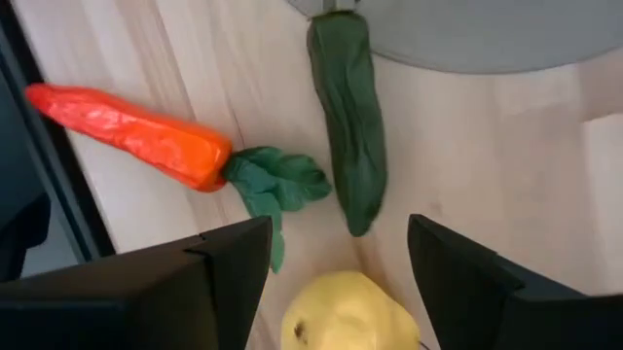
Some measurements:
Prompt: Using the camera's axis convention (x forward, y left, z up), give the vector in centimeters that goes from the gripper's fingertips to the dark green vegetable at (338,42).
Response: 5.7, -0.4, 8.9

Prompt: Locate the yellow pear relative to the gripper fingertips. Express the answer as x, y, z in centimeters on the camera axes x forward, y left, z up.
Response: 7.7, -0.8, -6.4

